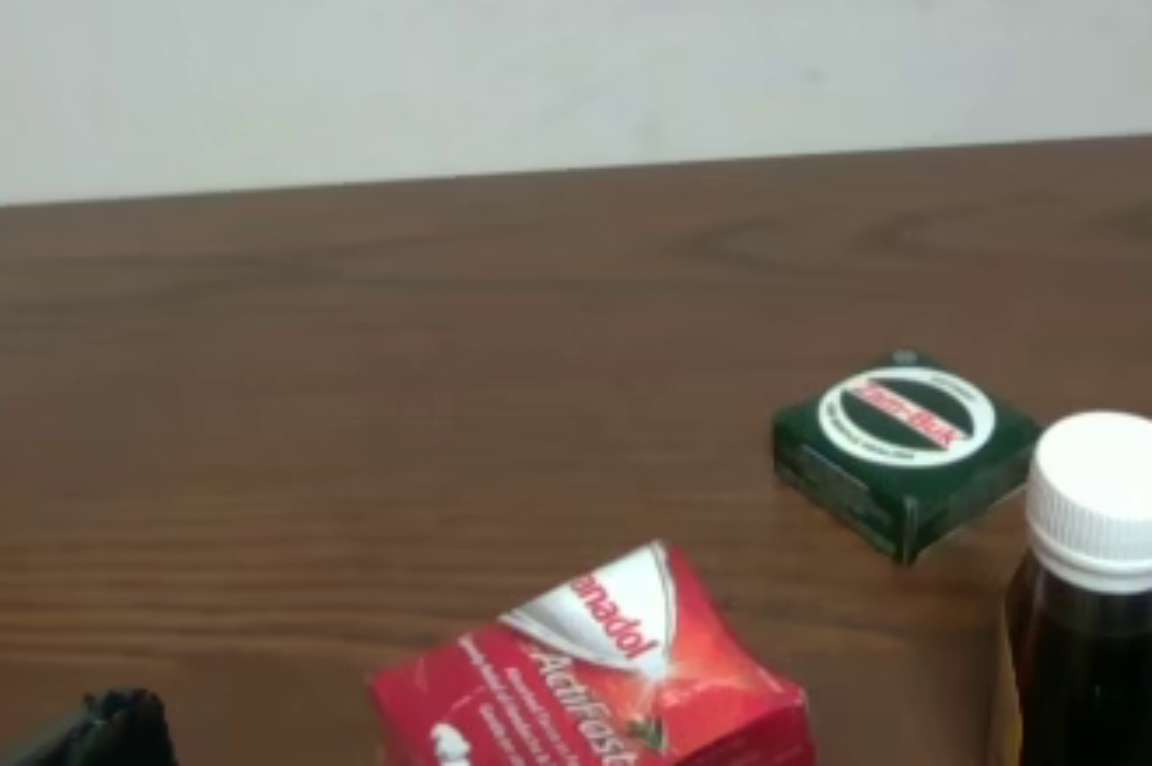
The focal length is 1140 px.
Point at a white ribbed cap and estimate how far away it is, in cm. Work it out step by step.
Location: (1111, 470)
Endpoints: (1113, 414), (1113, 592)
Apparent span = 592 − 414 = 178 px
Actual span ≈ 3.4 cm
Distance from the camera = focal length × actual span / apparent span = 1140 × 3.4 / 178 = 21.8 cm
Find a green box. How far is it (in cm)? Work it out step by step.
Location: (901, 445)
Endpoints: (828, 389), (986, 506)
Apparent span = √((986 − 828)² + (506 − 389)²) = 197 px
Actual span ≈ 6.4 cm
Distance from the camera = focal length × actual span / apparent span = 1140 × 6.4 / 197 = 37.0 cm
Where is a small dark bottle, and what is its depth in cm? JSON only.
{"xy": [1087, 687], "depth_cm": 21.7}
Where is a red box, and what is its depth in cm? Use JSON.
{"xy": [590, 725], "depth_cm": 26.2}
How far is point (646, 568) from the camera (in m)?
0.30
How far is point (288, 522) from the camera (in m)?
0.39
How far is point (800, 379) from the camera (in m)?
0.44
